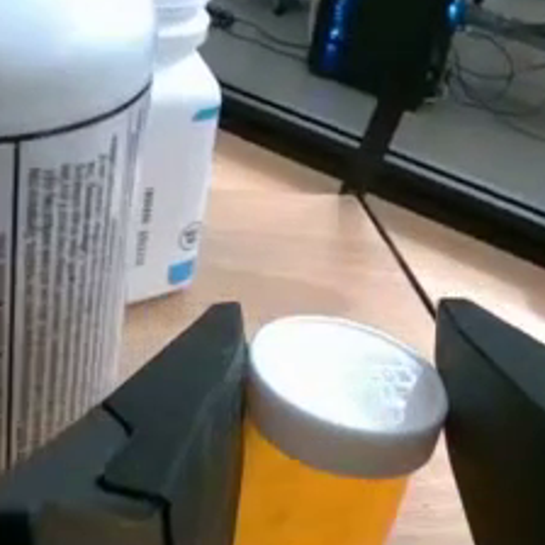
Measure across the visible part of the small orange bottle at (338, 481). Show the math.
Actual size: about 1.9 cm
Edge pixels: (245, 472), (405, 488)
Apparent size = sqrt((405 - 245)^2 + (488 - 472)^2) = 161 px
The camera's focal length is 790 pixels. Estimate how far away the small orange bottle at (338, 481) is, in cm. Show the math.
Depth = focal length * actual size / apparent size = 790 * 1.9 / 161 = 9.3 cm
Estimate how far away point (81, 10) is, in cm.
10.6
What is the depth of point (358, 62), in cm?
286.3
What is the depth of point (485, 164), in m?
2.423
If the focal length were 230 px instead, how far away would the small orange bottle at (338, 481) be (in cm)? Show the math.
Depth = focal length * actual size / apparent size = 230 * 1.9 / 161 = 2.7 cm
